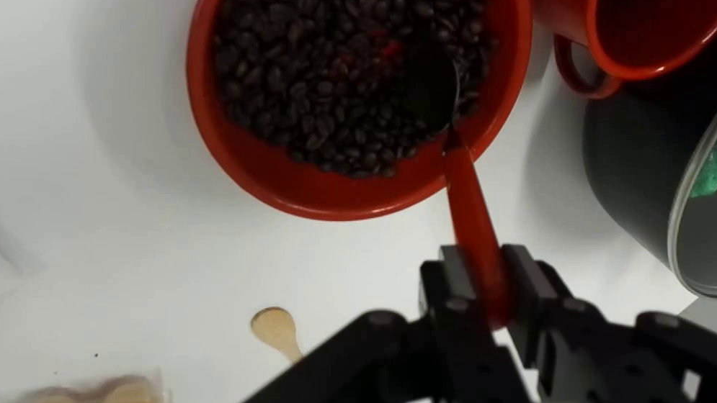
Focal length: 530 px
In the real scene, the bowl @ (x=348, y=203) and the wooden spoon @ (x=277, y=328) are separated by 15.6 cm, point to point.
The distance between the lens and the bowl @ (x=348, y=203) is 27.6 cm.
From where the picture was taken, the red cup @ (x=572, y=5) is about 23.6 cm away.
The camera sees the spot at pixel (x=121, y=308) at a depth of 34.2 cm.
